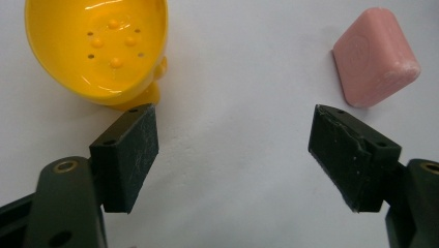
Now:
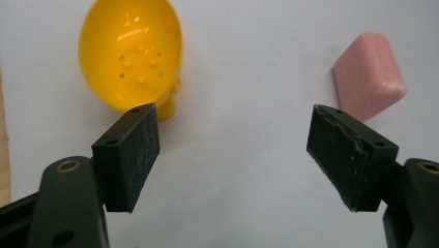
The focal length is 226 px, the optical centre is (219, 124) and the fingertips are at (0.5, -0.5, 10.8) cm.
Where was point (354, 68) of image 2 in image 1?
[360, 48]
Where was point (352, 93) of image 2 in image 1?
[358, 76]
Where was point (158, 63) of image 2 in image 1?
[137, 41]
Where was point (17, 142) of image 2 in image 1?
out of view
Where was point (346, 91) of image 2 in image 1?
[350, 74]
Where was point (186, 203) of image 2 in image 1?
[180, 203]
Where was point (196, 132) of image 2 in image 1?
[186, 124]
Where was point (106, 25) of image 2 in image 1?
out of view
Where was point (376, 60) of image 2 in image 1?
[386, 37]
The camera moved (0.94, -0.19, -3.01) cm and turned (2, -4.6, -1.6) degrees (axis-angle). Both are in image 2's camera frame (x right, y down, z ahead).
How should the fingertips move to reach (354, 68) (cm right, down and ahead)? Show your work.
In image 1: (360, 48)
Lens distortion: small
With the camera's turn undone = (360, 48) rotated by (-2, 4.6, 1.6) degrees = (387, 57)
Parallax in x = 387 − 354 = 33 px
Pixels from centre = 387 − 219 = 168 px
Depth = (focal length × move right − pixels from centre × move ahead) ÷ parallax = (226 × 0.94 − 168 × (-3.01)) ÷ 33 = (212.44 − (-505.68)) ÷ 33 = 718.12 ÷ 33 = 21.8 cm
Right of the camera ≈ 13.2 cm
Down from the camera ≈ -5.4 cm
Offset = (right, down, depth) − fingertips = (13.2, -5.4, 21.8) − (0.5, -0.5, 10.8) = (12.7, -4.9, 11.0) cm
Between the fingers? no
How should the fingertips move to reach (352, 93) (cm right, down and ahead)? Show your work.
In image 1: (358, 76)
Lens distortion: small
With the camera's turn undone = (358, 76) rotated by (-2, 4.6, 1.6) degrees = (385, 86)
Parallax in x = 385 − 352 = 33 px
Pixels from centre = 385 − 219 = 166 px
Depth = (focal length × move right − pixels from centre × move ahead) ÷ parallax = (226 × 0.94 − 166 × (-3.01)) ÷ 33 = (212.44 − (-499.66)) ÷ 33 = 712.1 ÷ 33 = 21.6 cm
Right of the camera = (x − centre x) × depth ÷ focal length = (352 − 219) × 21.6 ÷ 226 = 12.7 cm
Down from the camera = (y − centre y) × depth ÷ focal length = (93 − 124) × 21.6 ÷ 226 = -3.0 cm
Offset = (right, down, depth) − fingertips = (12.7, -3.0, 21.6) − (0.5, -0.5, 10.8) = (12.2, -2.5, 10.8) cm
Between the fingers? no
